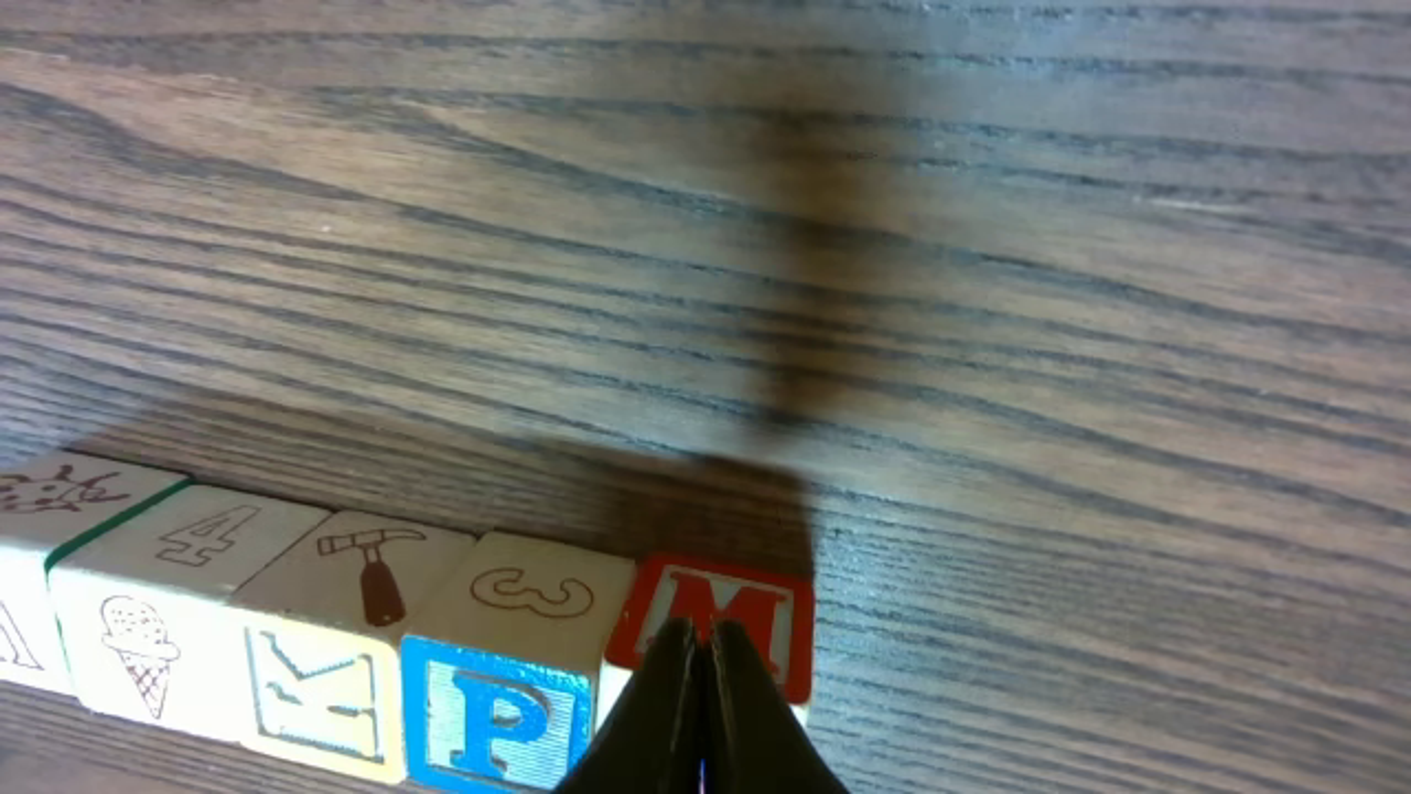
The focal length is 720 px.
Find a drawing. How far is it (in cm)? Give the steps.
Location: (135, 638)
Endpoints: (111, 599), (167, 683)
Size in pixels = √((167 − 111)² + (683 − 599)²) = 101 px
Actual size ≈ 1.6 cm
Depth = focal length × actual size ÷ size in pixels = 720 × 1.6 ÷ 101 = 11.4 cm
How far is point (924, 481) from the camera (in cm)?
11.6
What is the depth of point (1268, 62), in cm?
8.9
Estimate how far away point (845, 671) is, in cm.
13.1
